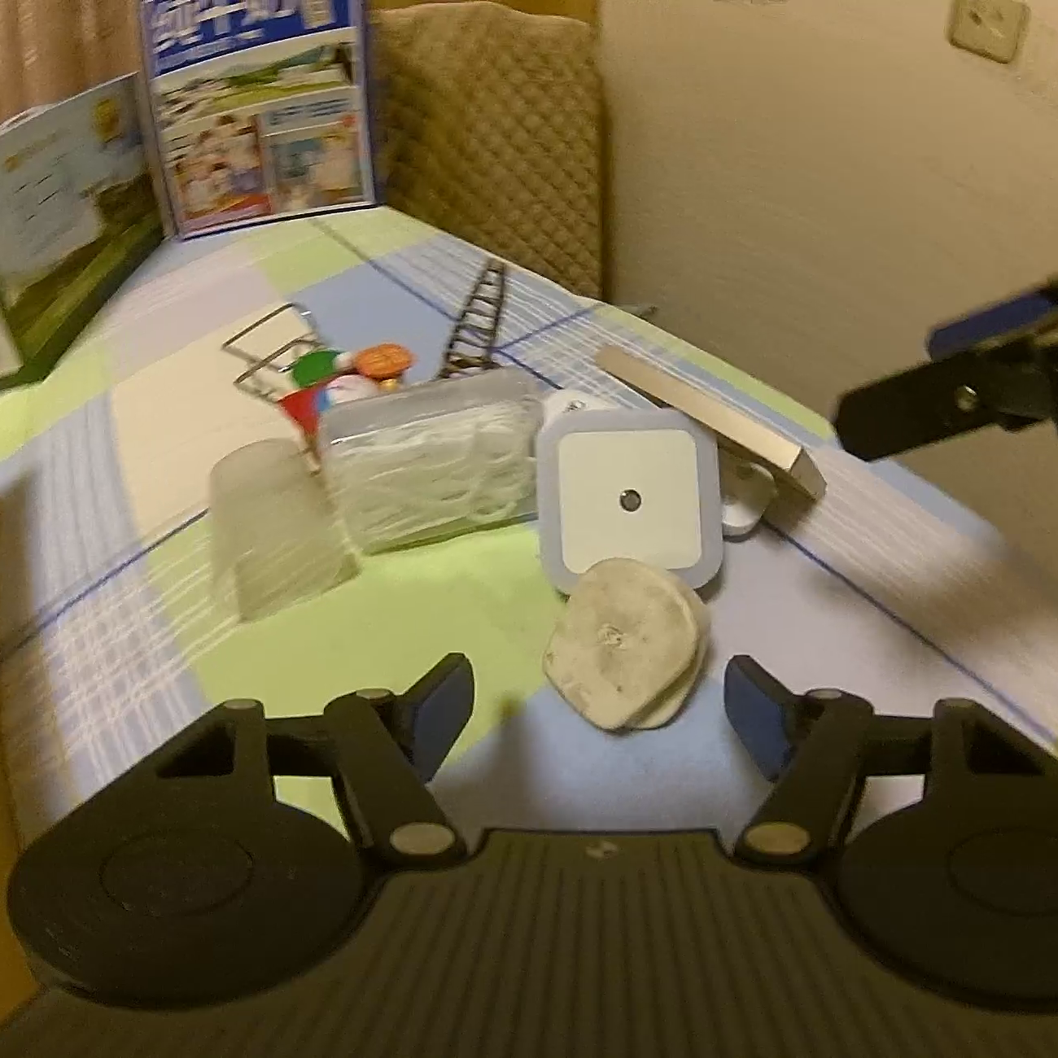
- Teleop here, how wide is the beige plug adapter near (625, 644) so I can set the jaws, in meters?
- Approx. 0.047 m.
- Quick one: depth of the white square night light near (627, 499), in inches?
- Approx. 8.2 in.
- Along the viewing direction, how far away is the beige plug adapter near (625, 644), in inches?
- Approx. 7.0 in.
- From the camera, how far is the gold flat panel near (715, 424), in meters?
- Approx. 0.206 m.
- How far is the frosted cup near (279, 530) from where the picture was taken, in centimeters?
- Approx. 23.8 cm.
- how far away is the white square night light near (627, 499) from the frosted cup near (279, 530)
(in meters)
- Approx. 0.152 m.
